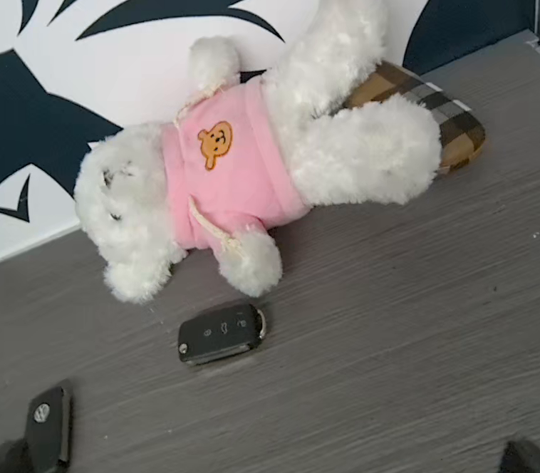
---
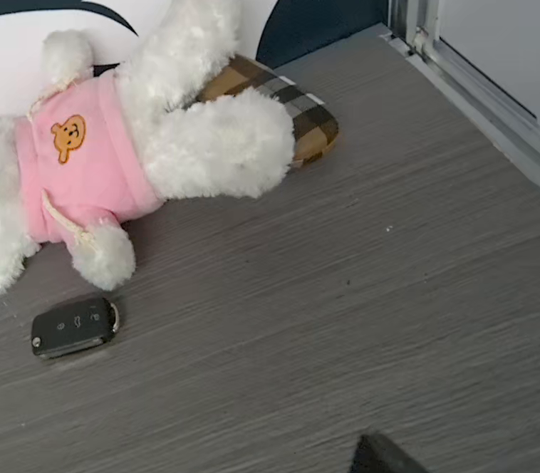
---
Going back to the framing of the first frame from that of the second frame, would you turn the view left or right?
left
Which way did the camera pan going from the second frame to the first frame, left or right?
left
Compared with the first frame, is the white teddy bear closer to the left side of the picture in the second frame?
yes
